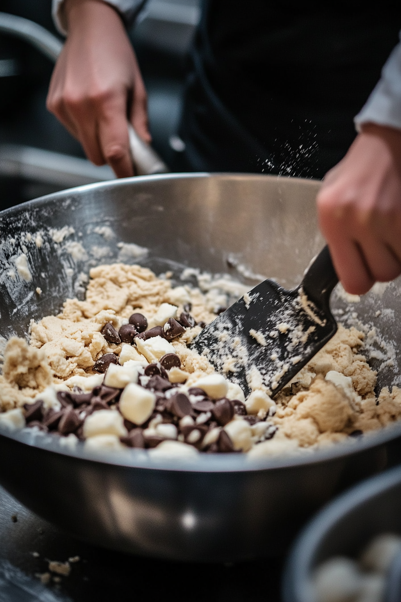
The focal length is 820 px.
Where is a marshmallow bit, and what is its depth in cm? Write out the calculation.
Location: (173, 450)
Edge pixels: (148, 449), (197, 450)
Apparent span = √((197 - 148)² + (450 - 449)²) = 49 px
Actual span ≈ 3.1 cm
Depth = focal length × actual span / apparent span = 820 × 3.1 / 49 = 51.9 cm
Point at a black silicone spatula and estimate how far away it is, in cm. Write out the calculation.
Location: (272, 329)
Edge pixels: (217, 370), (337, 281)
Apparent span = √((337 - 217)² + (370 - 281)²) = 149 px
Actual span ≈ 12.0 cm
Depth = focal length × actual span / apparent span = 820 × 12.0 / 149 = 66.0 cm
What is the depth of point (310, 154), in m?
0.70
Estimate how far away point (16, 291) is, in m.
0.69
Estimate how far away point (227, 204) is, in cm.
76.4
